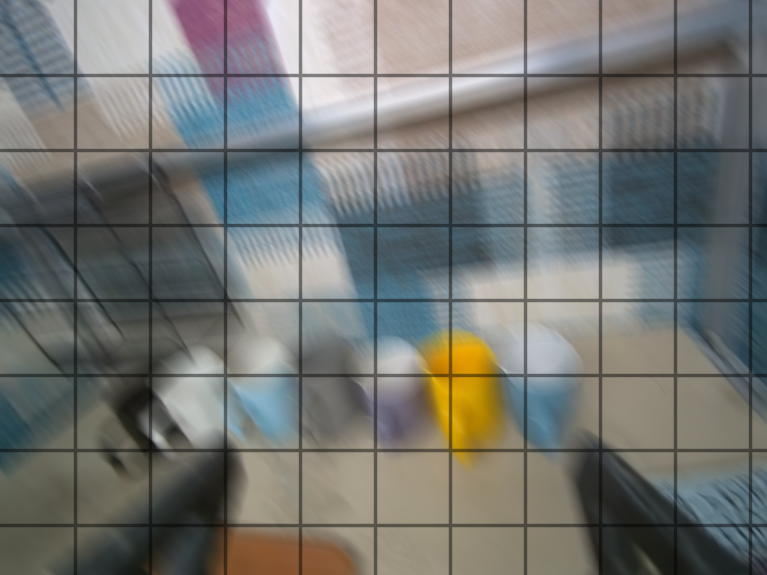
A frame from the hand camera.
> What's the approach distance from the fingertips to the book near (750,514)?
0.097 meters
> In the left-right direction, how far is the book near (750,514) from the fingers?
0.279 meters right
